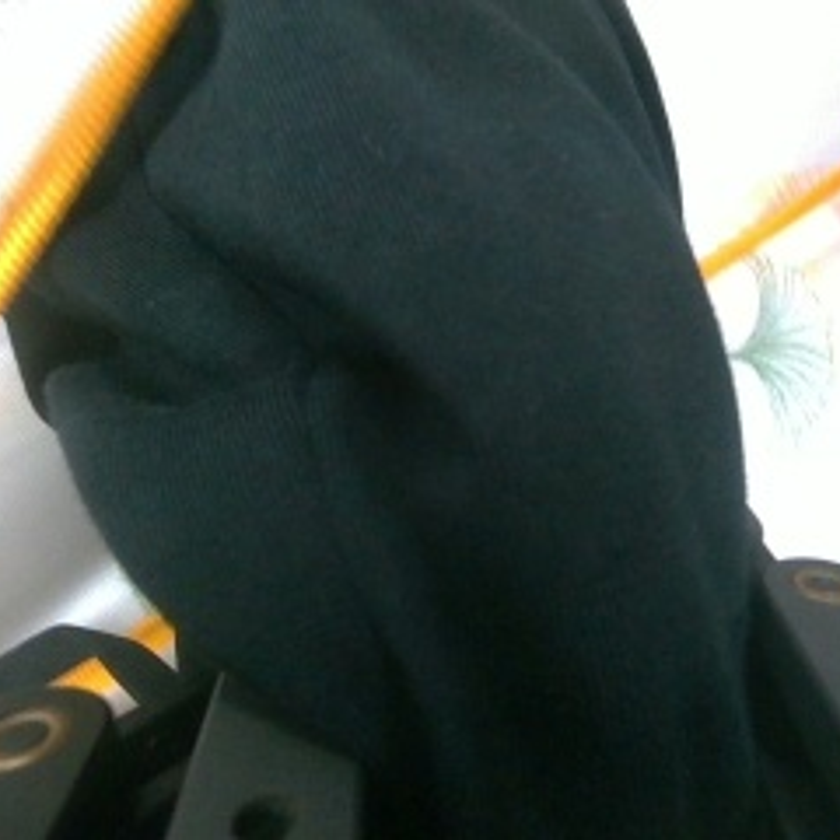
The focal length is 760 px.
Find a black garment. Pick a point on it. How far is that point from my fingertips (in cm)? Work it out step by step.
Where the fingertips would meet: at (516, 470), depth ~ 11.4 cm
Black garment: at (365, 337), depth ~ 5.9 cm
Ahead = object depth - fingertip depth = 5.9 - 11.4 = -5.5 cm
Right of the fingertips ~ -1.6 cm
Down from the fingertips ~ -1.4 cm
Distance = sqrt(ahead**2 + right**2 + down**2) = sqrt((-5.5)**2 + (-1.6)**2 + (-1.4)**2) = 5.9 cm
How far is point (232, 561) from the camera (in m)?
0.06
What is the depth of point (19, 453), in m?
0.12
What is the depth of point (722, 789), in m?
0.07
